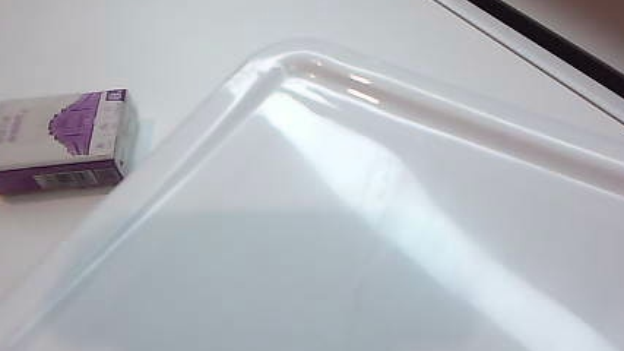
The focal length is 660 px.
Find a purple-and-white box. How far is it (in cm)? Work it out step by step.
Pixel: (53, 142)
Edge pixels: (53, 96), (62, 188)
Span in the image = sqrt((62 - 53)**2 + (188 - 96)**2) = 92 px
Actual span ~ 5.4 cm
Distance = focal length * actual span / span in the image = 660 * 5.4 / 92 = 38.7 cm
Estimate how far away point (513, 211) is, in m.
0.297
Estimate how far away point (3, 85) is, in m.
0.436
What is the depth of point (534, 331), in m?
0.261
